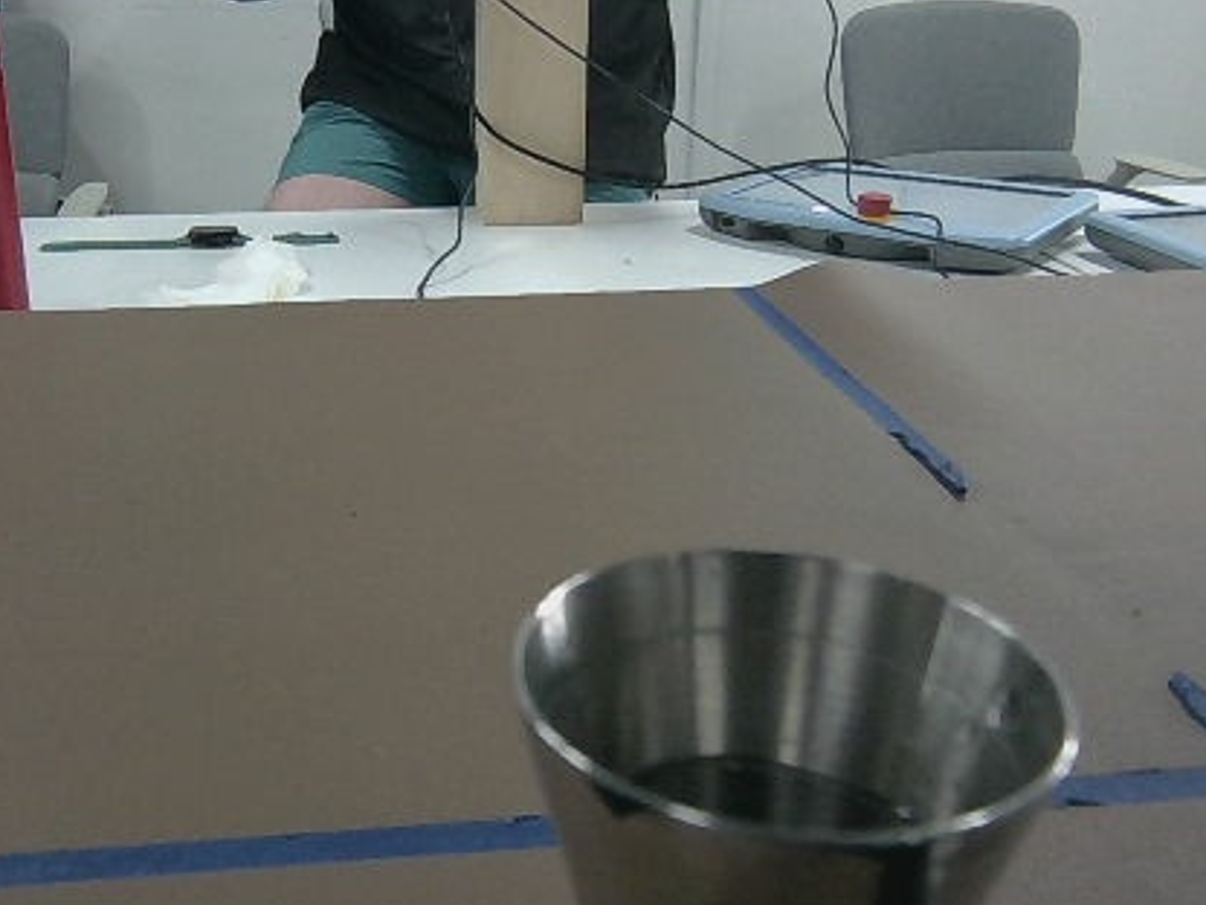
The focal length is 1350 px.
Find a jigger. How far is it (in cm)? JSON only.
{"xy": [798, 752], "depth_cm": 13.7}
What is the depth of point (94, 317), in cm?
63.2
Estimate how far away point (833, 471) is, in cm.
45.8
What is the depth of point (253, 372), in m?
0.559
